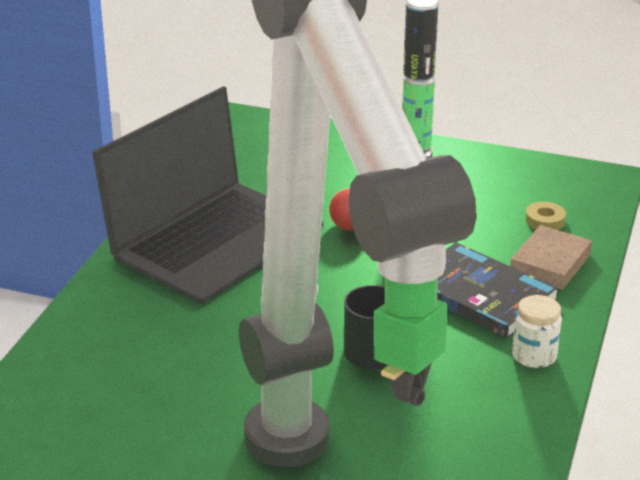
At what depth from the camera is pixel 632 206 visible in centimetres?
245.9

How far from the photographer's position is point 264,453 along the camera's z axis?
1.863 meters

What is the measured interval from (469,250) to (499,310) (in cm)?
17.6

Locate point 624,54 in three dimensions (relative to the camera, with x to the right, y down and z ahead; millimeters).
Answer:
(1111, -677, 4925)

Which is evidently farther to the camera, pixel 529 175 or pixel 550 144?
pixel 550 144

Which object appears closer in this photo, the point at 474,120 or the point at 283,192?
the point at 283,192

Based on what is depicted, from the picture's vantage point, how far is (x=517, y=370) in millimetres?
2055

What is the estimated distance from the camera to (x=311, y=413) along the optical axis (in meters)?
1.883

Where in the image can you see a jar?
[537,331]

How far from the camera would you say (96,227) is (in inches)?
135.17

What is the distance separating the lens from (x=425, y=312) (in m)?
1.418

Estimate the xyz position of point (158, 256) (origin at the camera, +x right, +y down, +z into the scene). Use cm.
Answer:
(-27.4, 2.8, 229.3)

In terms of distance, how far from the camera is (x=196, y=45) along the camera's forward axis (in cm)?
497.6

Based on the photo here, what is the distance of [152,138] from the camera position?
2300 millimetres

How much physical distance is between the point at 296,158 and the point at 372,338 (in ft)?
1.685

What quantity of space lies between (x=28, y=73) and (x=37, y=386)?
140.6 cm

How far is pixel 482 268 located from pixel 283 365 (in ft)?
1.893

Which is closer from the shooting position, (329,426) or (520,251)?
(329,426)
